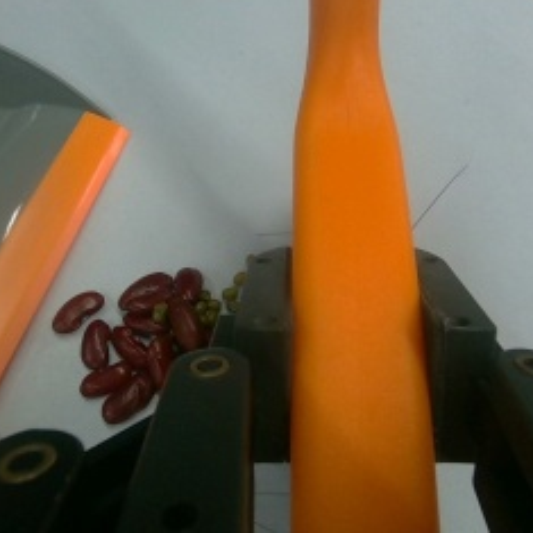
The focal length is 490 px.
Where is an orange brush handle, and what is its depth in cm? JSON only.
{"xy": [364, 472], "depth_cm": 7.2}
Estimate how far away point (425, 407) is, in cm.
7.8
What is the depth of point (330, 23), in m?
0.119
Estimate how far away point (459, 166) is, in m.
0.194
